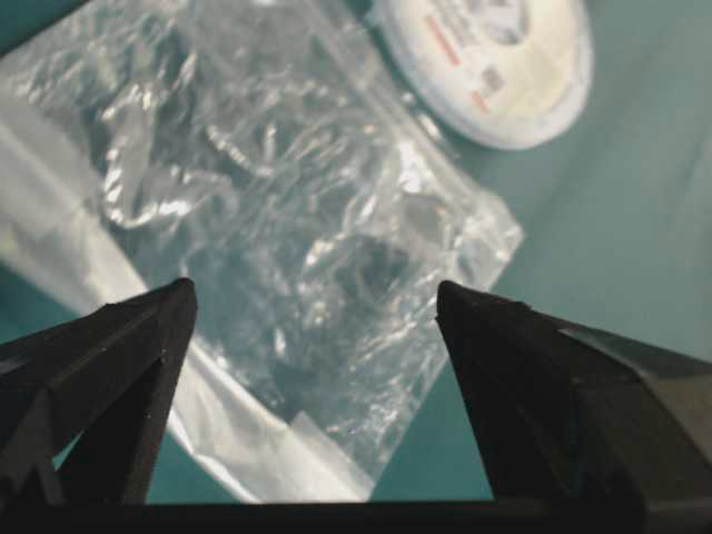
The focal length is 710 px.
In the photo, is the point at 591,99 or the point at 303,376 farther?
the point at 591,99

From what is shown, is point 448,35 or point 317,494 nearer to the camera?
point 317,494

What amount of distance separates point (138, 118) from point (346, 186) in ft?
0.330

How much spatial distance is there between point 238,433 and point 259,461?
1.5 cm

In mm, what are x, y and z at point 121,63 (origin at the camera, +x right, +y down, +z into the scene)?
(-86, -77, 274)

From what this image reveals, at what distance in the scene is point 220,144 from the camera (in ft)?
0.966

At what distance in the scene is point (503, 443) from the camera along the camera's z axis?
133mm

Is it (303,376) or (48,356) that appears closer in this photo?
(48,356)

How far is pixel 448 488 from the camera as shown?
33.5 cm

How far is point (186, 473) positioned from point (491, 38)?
0.287 meters

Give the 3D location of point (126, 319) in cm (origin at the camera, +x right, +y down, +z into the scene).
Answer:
(-3.6, 0.9, 11.6)

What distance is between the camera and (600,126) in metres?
0.464

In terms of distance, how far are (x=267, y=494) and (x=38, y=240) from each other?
0.130m

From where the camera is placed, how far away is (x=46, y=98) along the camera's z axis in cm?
25.5

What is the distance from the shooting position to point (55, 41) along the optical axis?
0.854 ft

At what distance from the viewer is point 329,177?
32.6 cm

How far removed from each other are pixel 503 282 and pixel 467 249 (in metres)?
0.030

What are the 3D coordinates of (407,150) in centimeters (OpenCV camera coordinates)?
(3.3, -5.7, 35.8)

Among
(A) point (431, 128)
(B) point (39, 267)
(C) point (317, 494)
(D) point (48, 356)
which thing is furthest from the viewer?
(A) point (431, 128)

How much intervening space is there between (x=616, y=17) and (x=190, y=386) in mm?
407

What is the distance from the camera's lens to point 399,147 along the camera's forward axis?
0.355m

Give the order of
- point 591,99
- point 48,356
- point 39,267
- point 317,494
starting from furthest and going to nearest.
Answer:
1. point 591,99
2. point 317,494
3. point 39,267
4. point 48,356

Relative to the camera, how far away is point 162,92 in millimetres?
282
